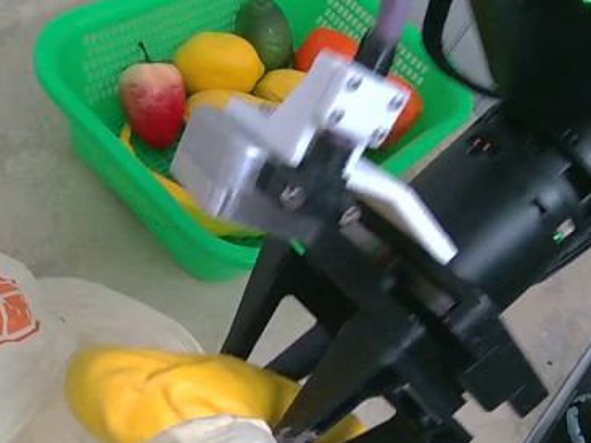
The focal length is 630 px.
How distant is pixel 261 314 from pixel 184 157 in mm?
71

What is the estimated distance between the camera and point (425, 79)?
2.170 feet

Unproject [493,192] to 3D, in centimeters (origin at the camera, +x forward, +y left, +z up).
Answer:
(20.8, -6.4, 0.9)

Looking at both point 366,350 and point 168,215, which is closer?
point 366,350

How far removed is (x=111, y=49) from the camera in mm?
531

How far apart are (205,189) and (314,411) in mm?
76

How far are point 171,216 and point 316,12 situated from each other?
374 millimetres

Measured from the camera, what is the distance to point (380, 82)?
15.6 cm

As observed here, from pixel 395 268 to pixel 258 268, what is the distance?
0.200 feet

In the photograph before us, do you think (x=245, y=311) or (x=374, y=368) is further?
(x=245, y=311)

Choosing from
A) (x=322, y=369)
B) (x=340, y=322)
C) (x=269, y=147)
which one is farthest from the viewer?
(x=340, y=322)

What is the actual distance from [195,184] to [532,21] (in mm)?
101

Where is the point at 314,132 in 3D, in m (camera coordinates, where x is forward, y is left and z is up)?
(0.161, -0.005, 0.022)

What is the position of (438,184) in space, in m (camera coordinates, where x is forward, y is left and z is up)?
(0.218, -0.049, 0.012)

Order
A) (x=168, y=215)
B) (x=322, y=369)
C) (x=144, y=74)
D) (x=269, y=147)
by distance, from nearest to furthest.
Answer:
(x=269, y=147) → (x=322, y=369) → (x=168, y=215) → (x=144, y=74)

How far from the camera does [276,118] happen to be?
0.172 m

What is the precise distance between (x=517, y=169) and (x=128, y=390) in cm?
14.3

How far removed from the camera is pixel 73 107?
44.0cm

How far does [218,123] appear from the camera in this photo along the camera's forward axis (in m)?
0.185

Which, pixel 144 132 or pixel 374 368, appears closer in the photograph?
pixel 374 368

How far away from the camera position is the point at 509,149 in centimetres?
21.3

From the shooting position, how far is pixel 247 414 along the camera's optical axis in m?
0.200

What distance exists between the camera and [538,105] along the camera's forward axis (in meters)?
0.201
